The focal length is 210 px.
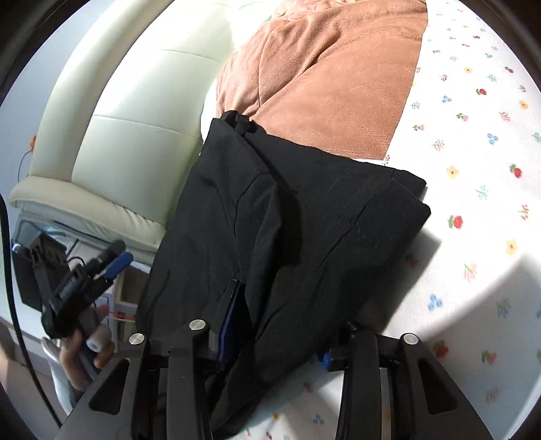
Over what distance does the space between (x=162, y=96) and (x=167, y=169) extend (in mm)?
252

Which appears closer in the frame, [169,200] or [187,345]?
[187,345]

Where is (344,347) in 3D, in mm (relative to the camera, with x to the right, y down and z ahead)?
(28, 46, 70)

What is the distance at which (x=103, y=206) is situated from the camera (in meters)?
0.444

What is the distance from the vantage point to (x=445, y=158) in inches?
2.48

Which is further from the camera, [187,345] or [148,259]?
[148,259]

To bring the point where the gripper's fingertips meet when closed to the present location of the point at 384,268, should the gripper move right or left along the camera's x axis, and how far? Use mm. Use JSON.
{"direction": "right", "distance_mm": 48}

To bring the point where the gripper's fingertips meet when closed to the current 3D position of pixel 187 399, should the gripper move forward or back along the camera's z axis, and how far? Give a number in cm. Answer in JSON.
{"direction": "back", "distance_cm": 8.8}

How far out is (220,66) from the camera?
484 millimetres

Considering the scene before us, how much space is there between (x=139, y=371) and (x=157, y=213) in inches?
23.31

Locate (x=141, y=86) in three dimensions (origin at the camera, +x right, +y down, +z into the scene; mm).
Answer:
(-425, -472, 450)

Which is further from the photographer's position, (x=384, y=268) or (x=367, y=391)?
(x=384, y=268)

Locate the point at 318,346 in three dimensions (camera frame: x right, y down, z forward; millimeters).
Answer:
(20, 49, 78)

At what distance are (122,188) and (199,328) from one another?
599mm

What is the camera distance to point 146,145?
48.9 cm

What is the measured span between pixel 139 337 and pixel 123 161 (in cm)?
61.6

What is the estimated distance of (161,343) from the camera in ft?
0.230

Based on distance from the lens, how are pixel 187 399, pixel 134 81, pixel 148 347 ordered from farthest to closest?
pixel 134 81 > pixel 148 347 > pixel 187 399

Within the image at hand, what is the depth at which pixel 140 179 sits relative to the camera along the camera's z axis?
50.1 centimetres

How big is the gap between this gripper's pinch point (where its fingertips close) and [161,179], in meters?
0.545

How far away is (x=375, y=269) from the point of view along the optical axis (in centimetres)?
8.2

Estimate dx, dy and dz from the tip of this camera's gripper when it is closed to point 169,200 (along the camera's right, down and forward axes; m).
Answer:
(-0.309, -0.133, 0.431)

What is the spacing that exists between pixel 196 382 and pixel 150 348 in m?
0.030

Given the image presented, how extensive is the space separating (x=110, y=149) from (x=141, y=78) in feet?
0.845

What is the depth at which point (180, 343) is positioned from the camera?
6.7cm

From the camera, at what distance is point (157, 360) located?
0.200 feet

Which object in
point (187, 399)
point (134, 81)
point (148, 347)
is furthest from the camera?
point (134, 81)
